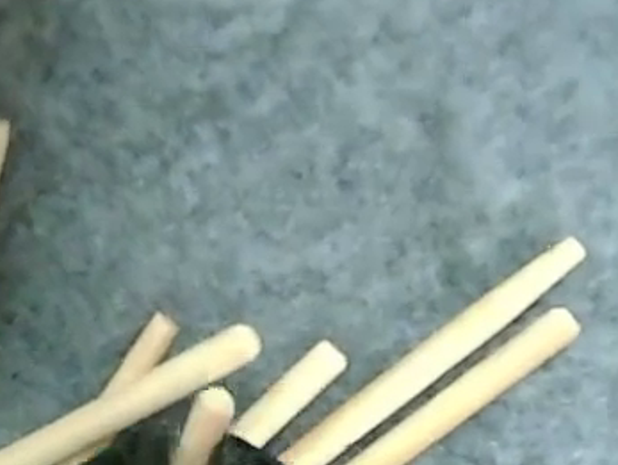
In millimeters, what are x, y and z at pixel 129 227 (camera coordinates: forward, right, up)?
(118, -27, 1)

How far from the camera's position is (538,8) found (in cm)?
11.3

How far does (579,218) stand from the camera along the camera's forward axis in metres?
0.122

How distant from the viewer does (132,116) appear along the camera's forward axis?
11.3cm

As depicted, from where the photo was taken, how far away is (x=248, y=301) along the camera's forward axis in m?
0.123

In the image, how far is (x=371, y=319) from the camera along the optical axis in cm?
12.5

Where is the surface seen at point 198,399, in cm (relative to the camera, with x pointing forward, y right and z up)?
(12.6, -1.8, -2.7)

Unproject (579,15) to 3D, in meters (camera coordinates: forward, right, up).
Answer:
(0.113, 0.035, 0.028)

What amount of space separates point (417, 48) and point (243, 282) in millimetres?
41

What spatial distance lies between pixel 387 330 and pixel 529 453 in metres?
0.033

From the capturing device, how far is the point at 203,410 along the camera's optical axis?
126mm

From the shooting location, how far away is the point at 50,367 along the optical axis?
12.4cm

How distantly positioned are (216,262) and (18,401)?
0.041 m

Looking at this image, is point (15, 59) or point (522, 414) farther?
point (522, 414)

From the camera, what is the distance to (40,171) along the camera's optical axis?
11.5cm

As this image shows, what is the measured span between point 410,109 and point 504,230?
0.076ft

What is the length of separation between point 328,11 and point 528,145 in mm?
34

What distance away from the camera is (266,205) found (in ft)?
0.389
